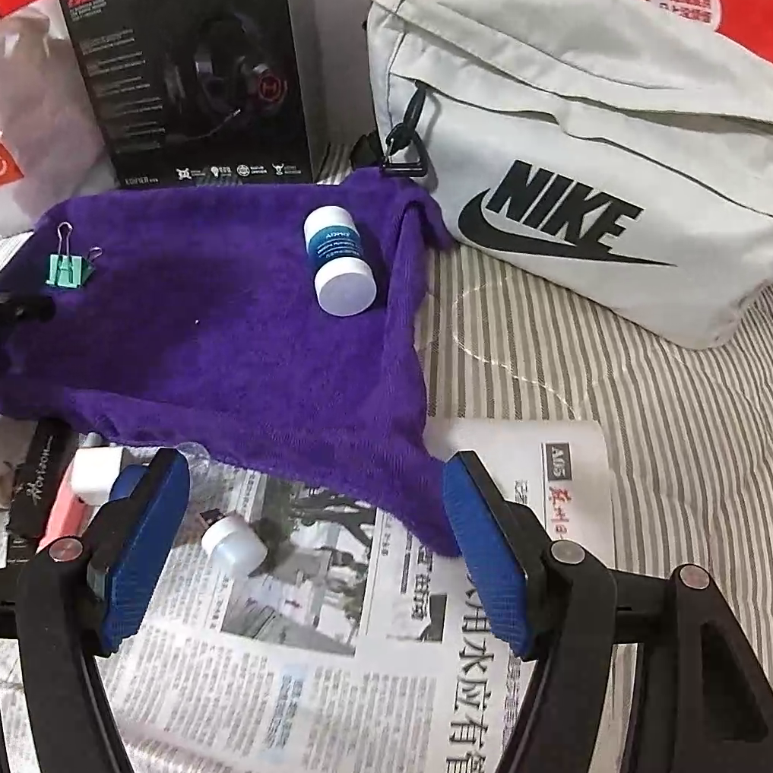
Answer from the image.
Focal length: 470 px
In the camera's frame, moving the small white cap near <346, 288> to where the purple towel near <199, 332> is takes 9 centimetres to the left, 3 centimetres down and 2 centimetres forward.
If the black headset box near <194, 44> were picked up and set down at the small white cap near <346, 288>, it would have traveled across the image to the right.
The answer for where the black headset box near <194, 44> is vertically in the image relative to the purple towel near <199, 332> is up.
